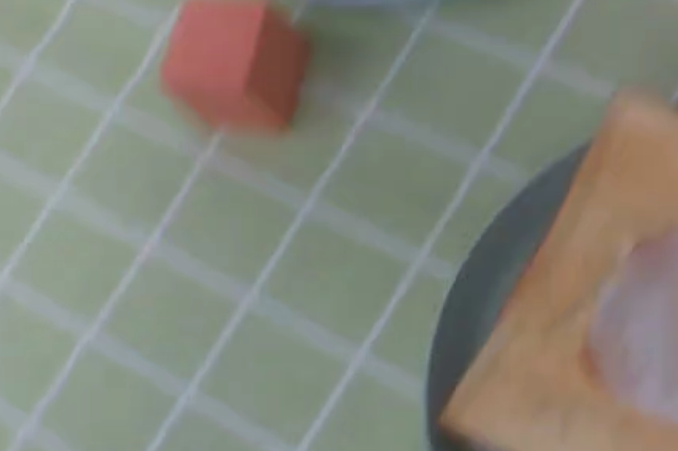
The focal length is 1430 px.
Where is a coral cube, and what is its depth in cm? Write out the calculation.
Location: (235, 62)
Opposite edges: (167, 49), (301, 77)
Size in the image = √((301 - 167)² + (77 - 49)²) = 137 px
True size ≈ 4.7 cm
Distance = focal length · true size / size in the image = 1430 · 4.7 / 137 = 49.1 cm
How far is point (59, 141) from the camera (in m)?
0.545
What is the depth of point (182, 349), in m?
0.492
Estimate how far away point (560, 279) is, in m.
0.417
